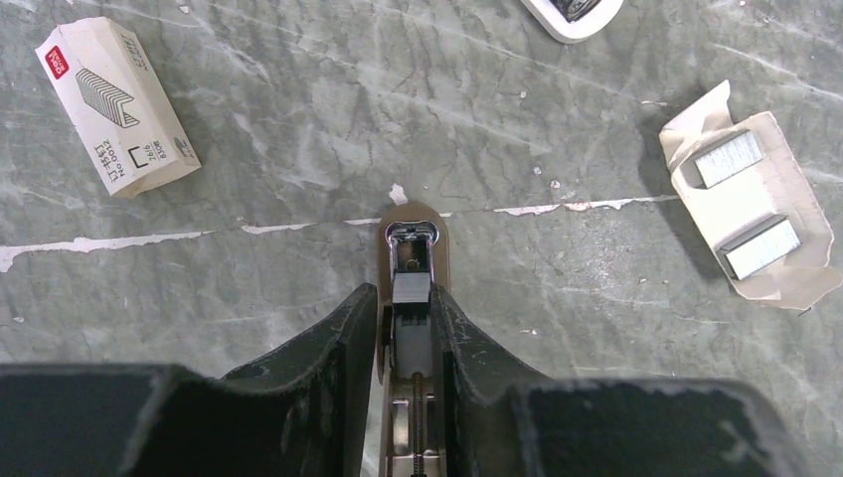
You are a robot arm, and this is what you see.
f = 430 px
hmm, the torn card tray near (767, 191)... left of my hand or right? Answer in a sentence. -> With respect to the fingers, the torn card tray near (767, 191) is located on the right.
